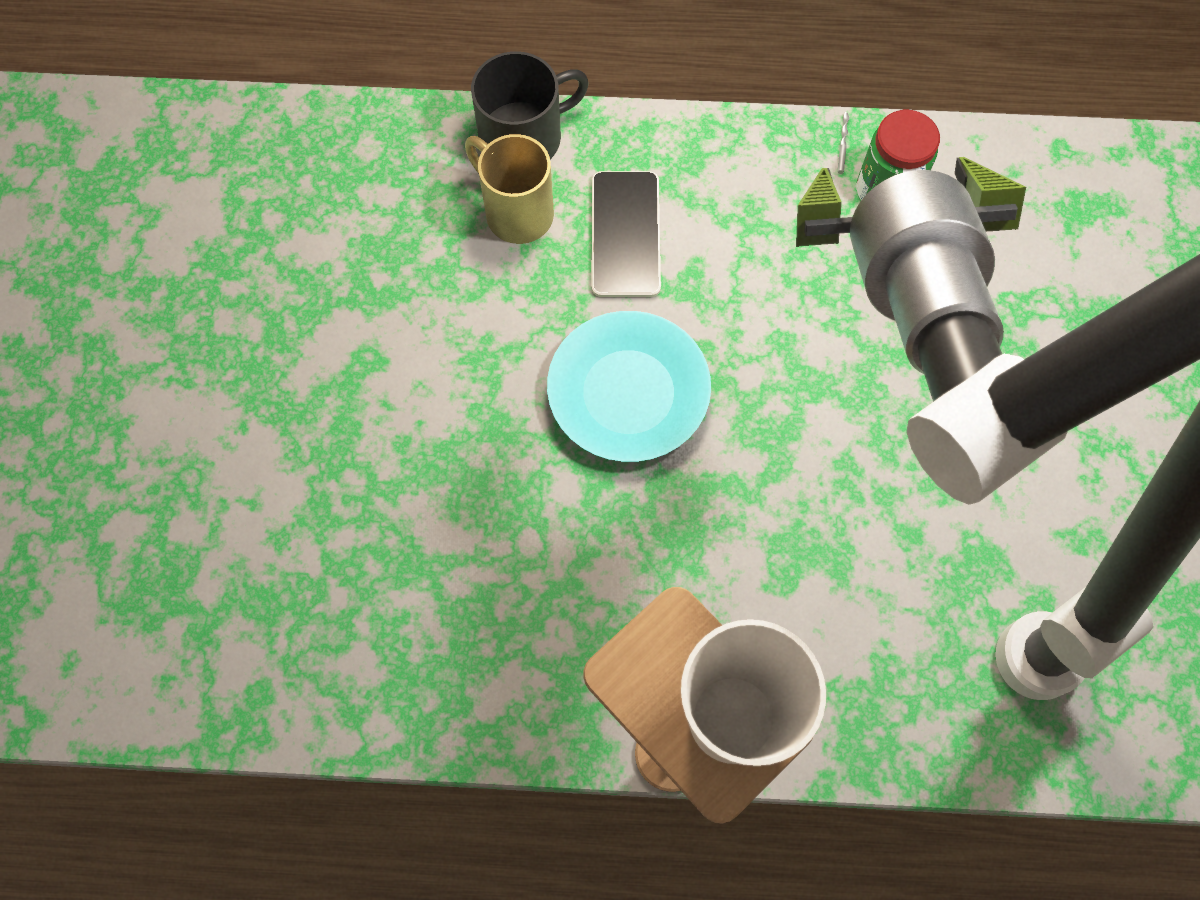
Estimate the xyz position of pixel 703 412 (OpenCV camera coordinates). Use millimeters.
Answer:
(98, -35, 1146)

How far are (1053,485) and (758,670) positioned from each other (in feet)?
1.739

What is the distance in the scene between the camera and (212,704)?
3.521 feet

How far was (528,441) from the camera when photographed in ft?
3.802

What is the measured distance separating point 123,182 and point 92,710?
0.542 meters

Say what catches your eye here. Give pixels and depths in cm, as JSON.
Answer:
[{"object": "mug", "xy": [514, 174], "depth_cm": 123.2}]

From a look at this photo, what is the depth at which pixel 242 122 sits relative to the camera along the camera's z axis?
4.209ft

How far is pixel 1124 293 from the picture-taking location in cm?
121.3

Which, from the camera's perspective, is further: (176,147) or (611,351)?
(176,147)

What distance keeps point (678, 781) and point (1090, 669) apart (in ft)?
1.242

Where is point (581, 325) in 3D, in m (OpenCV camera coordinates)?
(-0.018, -0.121, 1.177)

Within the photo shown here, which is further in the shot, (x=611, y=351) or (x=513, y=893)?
(x=513, y=893)

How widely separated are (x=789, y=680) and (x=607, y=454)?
453 mm

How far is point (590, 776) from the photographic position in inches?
41.41

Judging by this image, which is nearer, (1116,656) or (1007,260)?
(1116,656)

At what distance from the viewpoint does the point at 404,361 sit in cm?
118.8

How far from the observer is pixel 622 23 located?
2125 mm

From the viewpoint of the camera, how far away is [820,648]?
109.0 cm
